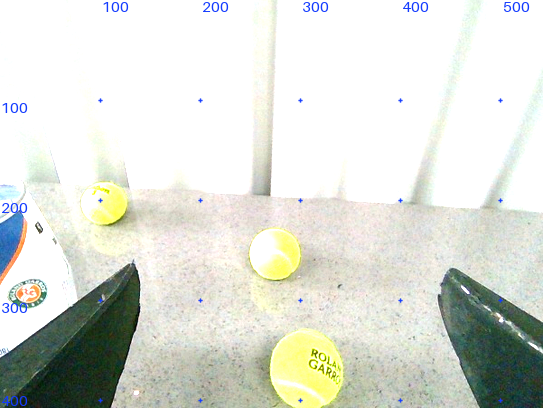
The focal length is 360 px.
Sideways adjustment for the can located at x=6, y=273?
Left 17.7 centimetres.
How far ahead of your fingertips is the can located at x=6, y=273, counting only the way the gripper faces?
~10.6 centimetres.
